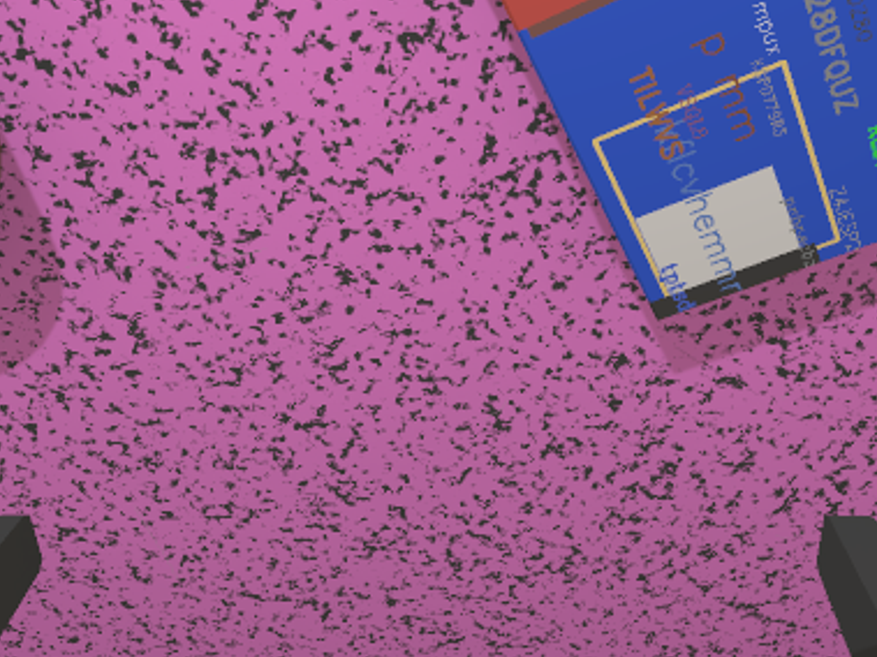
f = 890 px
The spot at <151, 500> lies ahead of the gripper tips, along the gripper axis, by 153mm.
In the camera picture, the jaws need to travel toward the spot at <565, 65> by going up.
Taken left-right from the claw, the spot at <565, 65> is located 19mm to the right.
